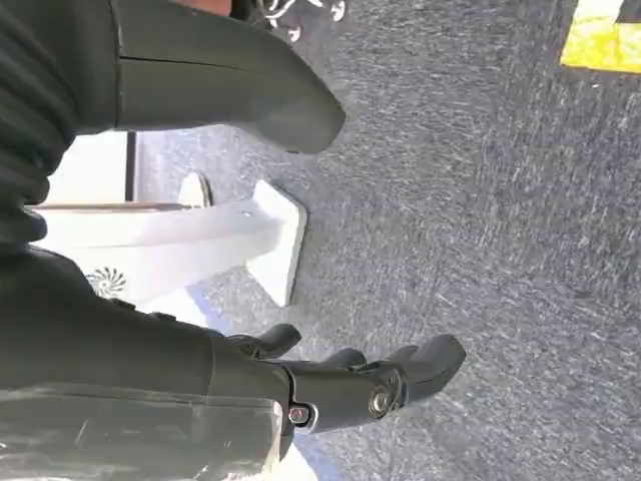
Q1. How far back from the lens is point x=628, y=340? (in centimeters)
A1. around 56.9 cm

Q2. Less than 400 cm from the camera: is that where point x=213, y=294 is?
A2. yes

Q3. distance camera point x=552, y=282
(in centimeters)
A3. around 65.3 cm

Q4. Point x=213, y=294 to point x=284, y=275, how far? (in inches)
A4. around 22.7 in

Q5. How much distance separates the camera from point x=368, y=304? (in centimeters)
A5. around 100.2 cm

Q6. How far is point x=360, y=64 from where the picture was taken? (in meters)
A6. around 0.988 m

